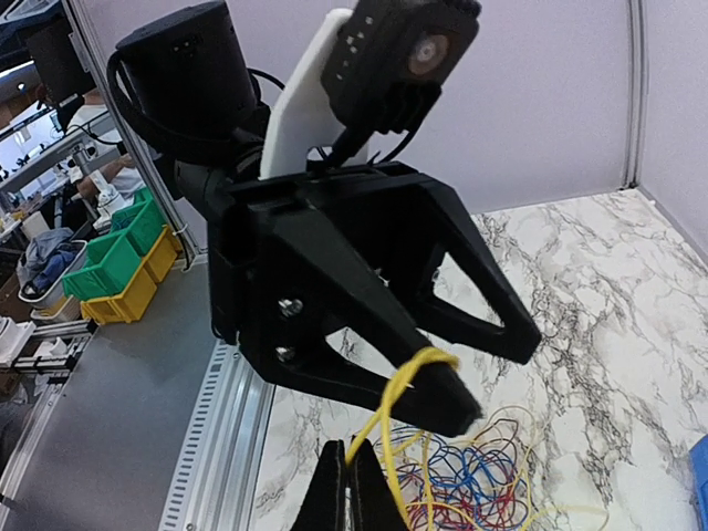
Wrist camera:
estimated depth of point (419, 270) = 171 mm
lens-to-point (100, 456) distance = 466 mm
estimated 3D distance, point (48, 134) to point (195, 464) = 4213 mm
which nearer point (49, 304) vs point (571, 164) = Point (571, 164)
